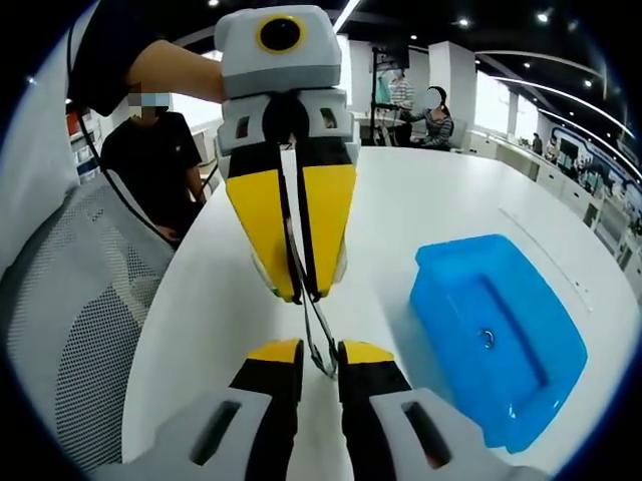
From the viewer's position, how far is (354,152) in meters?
0.09

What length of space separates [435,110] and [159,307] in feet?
7.62

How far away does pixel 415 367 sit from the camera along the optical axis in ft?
0.41

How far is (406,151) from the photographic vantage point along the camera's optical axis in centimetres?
61.6

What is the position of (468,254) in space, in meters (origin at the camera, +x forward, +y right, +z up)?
(0.162, 0.135, -0.009)

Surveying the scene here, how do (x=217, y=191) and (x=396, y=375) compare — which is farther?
(x=217, y=191)

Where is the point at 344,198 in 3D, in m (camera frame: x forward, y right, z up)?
(0.072, 0.008, 0.016)

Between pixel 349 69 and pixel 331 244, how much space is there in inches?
179.85

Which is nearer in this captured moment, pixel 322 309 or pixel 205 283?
pixel 322 309

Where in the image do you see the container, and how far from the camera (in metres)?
(441,293), 0.121 metres

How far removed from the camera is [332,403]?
109 mm

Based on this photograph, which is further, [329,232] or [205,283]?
[205,283]

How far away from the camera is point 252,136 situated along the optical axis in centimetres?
8.6

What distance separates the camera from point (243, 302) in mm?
179

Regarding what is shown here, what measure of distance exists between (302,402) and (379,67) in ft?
6.96

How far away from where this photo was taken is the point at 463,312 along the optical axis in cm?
15.3

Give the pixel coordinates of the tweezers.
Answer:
(313,325)

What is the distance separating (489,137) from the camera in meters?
2.03

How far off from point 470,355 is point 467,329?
1.7 cm
